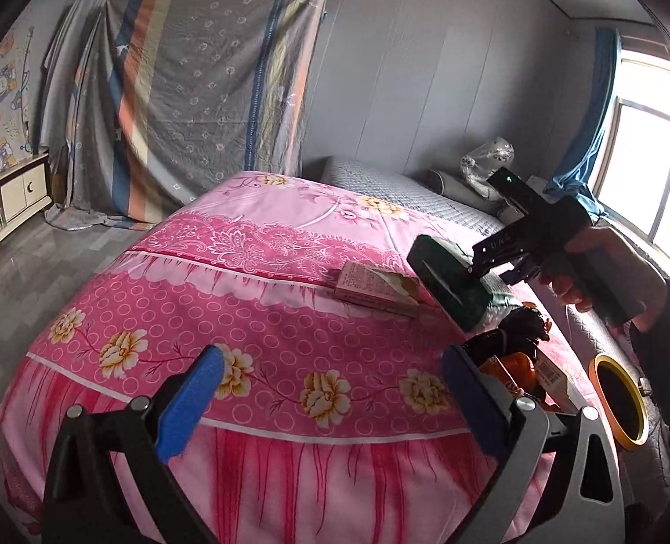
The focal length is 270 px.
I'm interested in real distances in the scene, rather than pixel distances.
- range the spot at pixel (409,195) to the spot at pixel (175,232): 133.3cm
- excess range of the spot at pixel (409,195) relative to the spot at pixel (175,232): 110.7cm
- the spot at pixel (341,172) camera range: 139.6cm
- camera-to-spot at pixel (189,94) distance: 106.0cm
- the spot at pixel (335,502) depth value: 12.1cm
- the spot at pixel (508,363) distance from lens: 20.8cm
